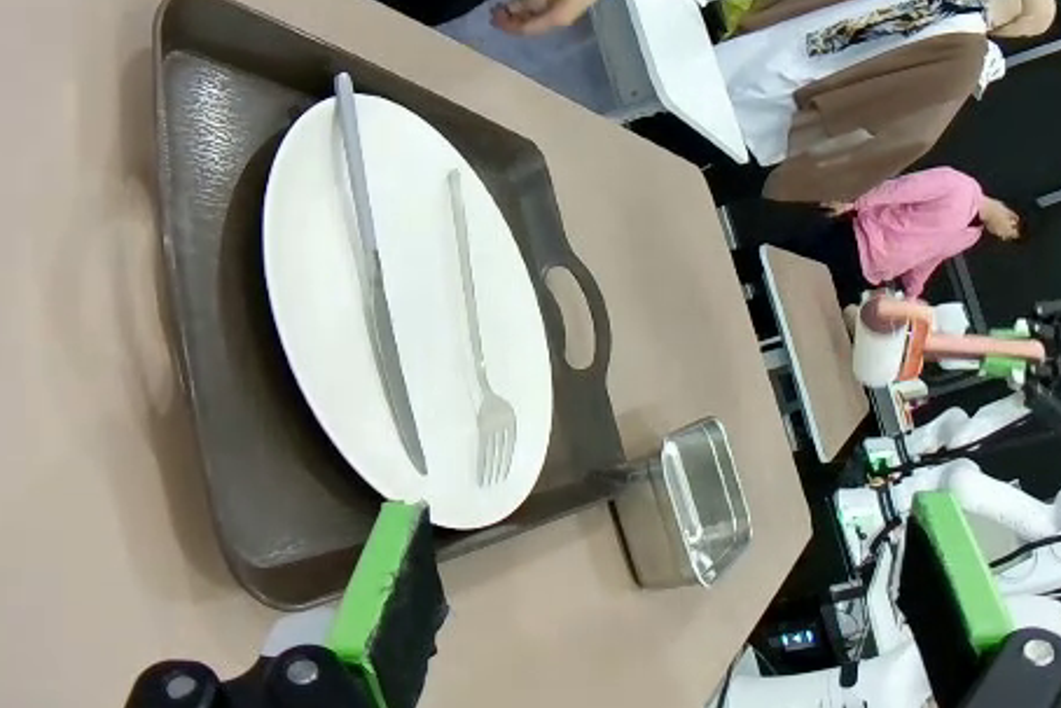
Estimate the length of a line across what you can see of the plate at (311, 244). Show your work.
Real size: about 24.7 cm
Edges: (322, 102), (491, 522)
Apparent size = sqrt((491 - 322)^2 + (522 - 102)^2) = 453 px
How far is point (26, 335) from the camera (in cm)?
24.7
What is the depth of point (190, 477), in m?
0.30
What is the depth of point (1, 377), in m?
0.23
